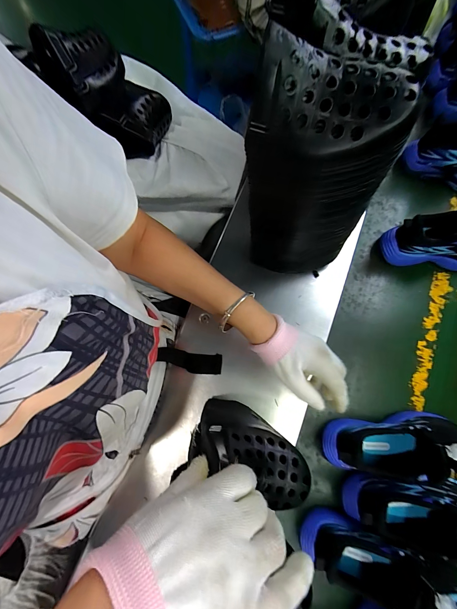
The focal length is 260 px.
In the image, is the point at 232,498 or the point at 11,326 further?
the point at 232,498

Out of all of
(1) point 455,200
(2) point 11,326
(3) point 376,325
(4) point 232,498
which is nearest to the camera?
(2) point 11,326

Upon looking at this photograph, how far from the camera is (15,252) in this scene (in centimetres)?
15.5

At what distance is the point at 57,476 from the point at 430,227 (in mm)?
645

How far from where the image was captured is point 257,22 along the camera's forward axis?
892 mm

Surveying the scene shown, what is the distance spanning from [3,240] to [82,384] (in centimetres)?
10.7

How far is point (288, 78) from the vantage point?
22.8 centimetres

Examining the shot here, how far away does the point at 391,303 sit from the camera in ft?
1.57

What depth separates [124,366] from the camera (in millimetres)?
234

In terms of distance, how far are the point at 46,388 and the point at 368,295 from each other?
0.50 m

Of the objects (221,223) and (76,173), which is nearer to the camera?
(76,173)

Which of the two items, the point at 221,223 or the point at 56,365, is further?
the point at 221,223

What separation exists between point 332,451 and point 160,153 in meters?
0.61

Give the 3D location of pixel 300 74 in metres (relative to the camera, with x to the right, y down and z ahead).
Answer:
(0.059, -0.185, 0.228)

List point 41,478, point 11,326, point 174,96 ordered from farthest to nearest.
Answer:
point 174,96, point 41,478, point 11,326

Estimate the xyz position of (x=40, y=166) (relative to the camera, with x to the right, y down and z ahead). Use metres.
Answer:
(-0.122, -0.088, 0.180)

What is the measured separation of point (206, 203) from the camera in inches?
21.62

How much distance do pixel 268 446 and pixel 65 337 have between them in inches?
8.70

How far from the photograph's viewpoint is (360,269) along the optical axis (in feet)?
1.63

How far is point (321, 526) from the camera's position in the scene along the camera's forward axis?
0.33m

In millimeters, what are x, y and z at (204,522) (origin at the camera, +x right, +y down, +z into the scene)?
(-15, 133, 146)

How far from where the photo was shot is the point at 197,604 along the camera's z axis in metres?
0.12

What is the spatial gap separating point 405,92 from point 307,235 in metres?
0.16
